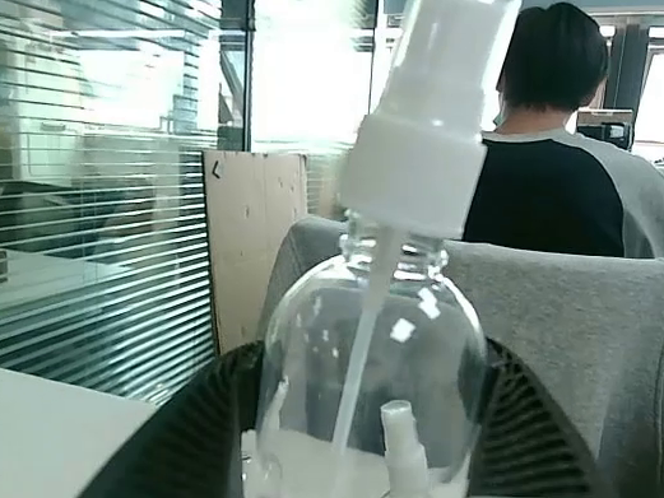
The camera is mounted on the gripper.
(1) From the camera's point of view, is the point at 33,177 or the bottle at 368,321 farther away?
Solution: the point at 33,177
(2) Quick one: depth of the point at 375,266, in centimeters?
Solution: around 11.0 cm
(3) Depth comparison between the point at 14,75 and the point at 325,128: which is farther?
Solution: the point at 325,128
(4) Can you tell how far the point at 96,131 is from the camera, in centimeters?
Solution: around 119.6 cm
